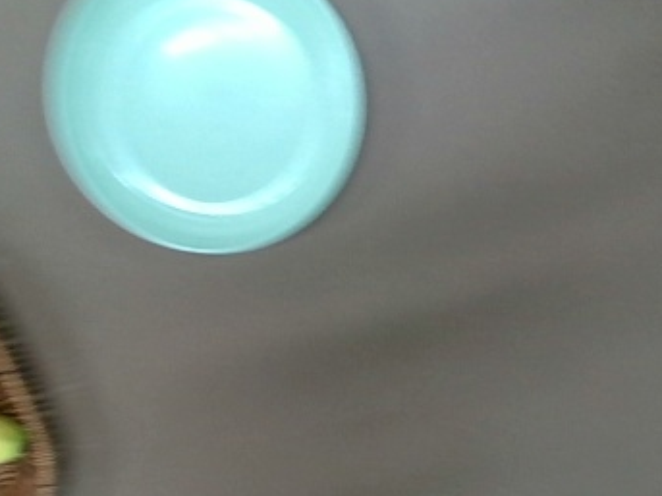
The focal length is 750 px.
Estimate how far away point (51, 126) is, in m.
0.507
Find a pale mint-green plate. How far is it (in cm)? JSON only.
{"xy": [205, 101], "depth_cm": 49.6}
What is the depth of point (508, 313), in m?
0.534
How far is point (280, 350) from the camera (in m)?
0.544
